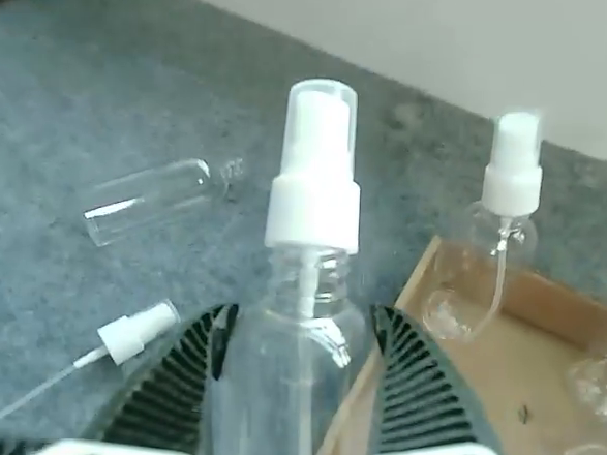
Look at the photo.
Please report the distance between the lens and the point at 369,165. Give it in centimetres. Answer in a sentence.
The camera sees the point at 369,165 at a depth of 36.5 centimetres.
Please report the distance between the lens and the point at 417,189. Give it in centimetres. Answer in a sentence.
The camera sees the point at 417,189 at a depth of 34.8 centimetres.
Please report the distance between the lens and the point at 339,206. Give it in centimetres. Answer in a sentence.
The camera sees the point at 339,206 at a depth of 11.2 centimetres.
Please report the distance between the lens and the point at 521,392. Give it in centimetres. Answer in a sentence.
The camera sees the point at 521,392 at a depth of 25.3 centimetres.
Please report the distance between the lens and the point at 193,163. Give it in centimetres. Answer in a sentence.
The camera sees the point at 193,163 at a depth of 36.7 centimetres.
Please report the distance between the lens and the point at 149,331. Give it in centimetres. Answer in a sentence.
The camera sees the point at 149,331 at a depth of 26.5 centimetres.
